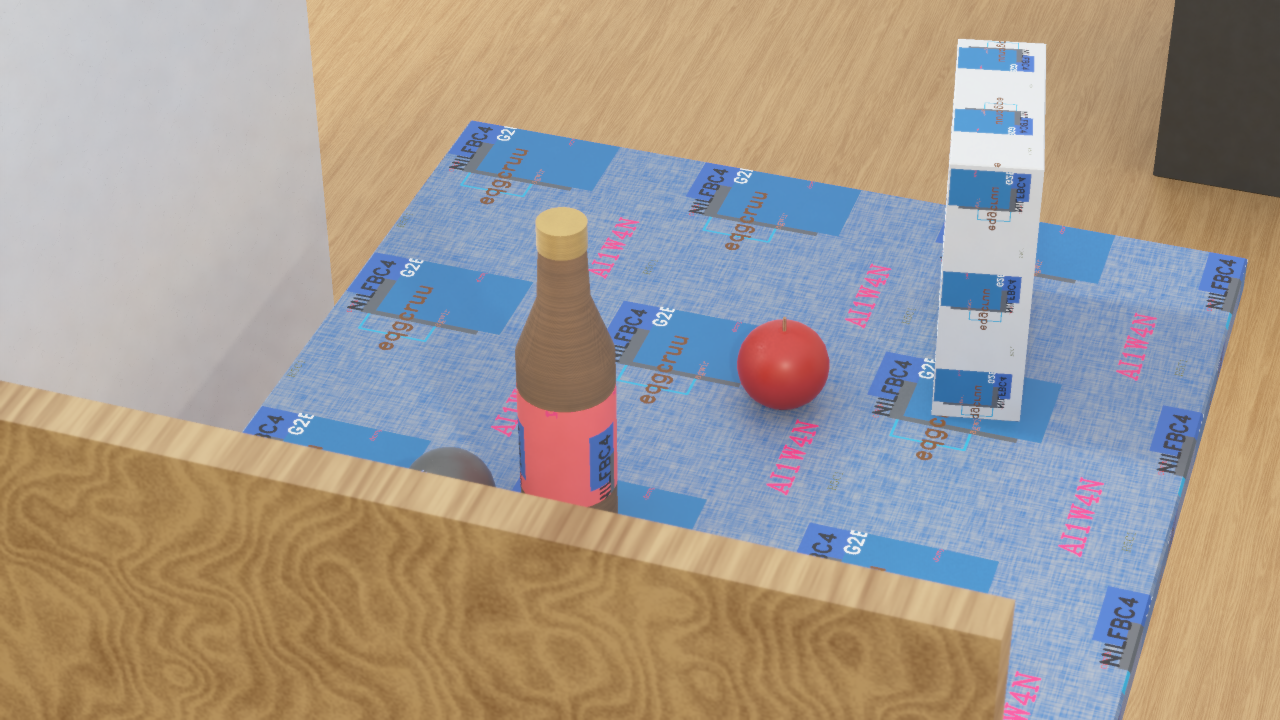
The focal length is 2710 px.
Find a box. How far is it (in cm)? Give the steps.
Pixel: (990, 229)
Edge pixels: (978, 418), (1005, 42)
Apparent size = sqrt((1005 - 978)^2 + (418 - 42)^2) = 377 px
Actual size: about 24.7 cm
Depth = focal length * actual size / apparent size = 2710 * 24.7 / 377 = 177.6 cm
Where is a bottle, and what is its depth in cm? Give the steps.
Pixel: (566, 376)
Edge pixels: (515, 361), (615, 359)
Apparent size = sqrt((615 - 515)^2 + (361 - 359)^2) = 100 px
Actual size: about 5.9 cm
Depth = focal length * actual size / apparent size = 2710 * 5.9 / 100 = 159.9 cm
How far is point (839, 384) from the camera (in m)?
1.81
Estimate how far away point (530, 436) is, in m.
1.62
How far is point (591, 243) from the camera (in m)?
1.95
